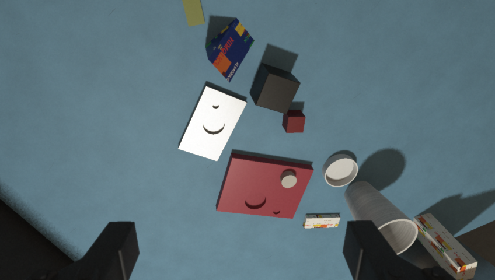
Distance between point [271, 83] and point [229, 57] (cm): 7.2
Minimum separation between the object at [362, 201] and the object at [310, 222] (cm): 3.2
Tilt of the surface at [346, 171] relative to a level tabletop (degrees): 0
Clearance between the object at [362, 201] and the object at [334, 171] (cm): 2.1
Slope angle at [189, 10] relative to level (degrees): 0
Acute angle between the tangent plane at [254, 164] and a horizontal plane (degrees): 1
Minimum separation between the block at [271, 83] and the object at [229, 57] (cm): 3.3
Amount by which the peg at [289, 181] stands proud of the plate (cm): 1.3
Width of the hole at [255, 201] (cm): 4.1
